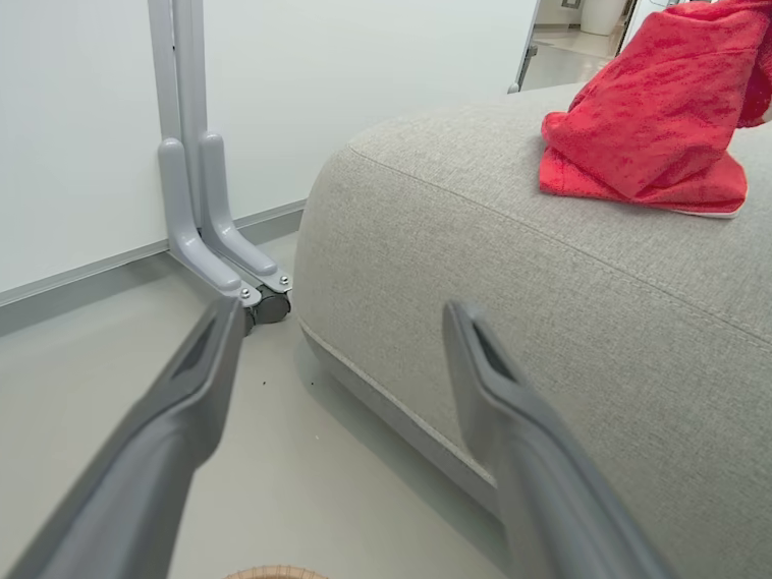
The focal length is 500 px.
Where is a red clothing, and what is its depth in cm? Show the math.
Location: (701, 78)
Edge pixels: (657, 206), (686, 3)
Size in pixels = sqrt((686 - 657)^2 + (206 - 3)^2) = 205 px
Real size ≈ 14.6 cm
Distance from the camera = focal length * real size / size in pixels = 500 * 14.6 / 205 = 35.6 cm
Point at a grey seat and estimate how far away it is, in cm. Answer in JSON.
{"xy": [747, 348], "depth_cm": 28.6}
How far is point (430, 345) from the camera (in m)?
0.431
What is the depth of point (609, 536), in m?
0.060
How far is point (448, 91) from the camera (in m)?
1.124
